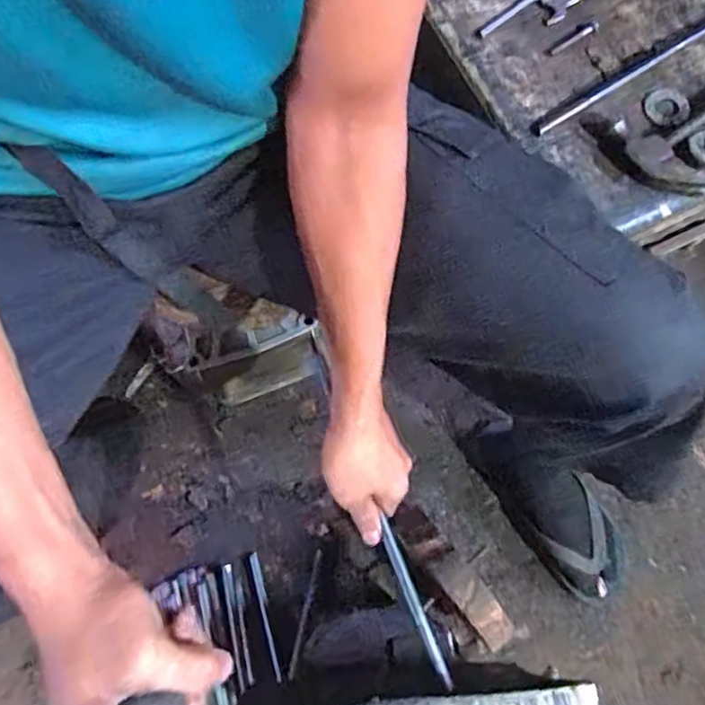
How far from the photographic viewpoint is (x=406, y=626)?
2.297 ft

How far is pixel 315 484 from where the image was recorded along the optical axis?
34.73 inches

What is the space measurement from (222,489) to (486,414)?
0.396 meters

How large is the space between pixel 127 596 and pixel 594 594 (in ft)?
2.131

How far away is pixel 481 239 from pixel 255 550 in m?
0.608

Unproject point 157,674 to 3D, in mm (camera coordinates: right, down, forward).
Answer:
(-98, 162, 324)

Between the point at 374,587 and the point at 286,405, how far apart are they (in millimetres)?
283

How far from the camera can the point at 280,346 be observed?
0.774m

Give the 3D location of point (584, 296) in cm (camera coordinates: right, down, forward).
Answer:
(15.8, -3.8, 39.1)

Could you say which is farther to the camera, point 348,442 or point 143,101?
point 348,442

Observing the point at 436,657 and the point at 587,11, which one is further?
the point at 587,11

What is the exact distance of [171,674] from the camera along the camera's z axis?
0.327m

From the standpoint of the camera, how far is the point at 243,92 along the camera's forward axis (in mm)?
355

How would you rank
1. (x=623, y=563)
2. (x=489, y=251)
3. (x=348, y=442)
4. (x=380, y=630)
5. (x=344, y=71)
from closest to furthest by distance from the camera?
1. (x=344, y=71)
2. (x=489, y=251)
3. (x=348, y=442)
4. (x=380, y=630)
5. (x=623, y=563)

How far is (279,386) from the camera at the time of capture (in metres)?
0.899

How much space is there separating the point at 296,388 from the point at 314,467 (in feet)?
0.391

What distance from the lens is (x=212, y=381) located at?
34.82 inches

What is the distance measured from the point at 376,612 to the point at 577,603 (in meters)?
0.298

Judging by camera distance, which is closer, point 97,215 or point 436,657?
point 97,215

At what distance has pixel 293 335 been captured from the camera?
774mm

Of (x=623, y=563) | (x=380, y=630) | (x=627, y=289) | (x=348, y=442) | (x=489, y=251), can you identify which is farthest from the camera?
(x=623, y=563)

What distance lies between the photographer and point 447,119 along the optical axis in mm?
431

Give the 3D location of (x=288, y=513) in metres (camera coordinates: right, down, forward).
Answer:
(-0.087, 0.225, 0.874)
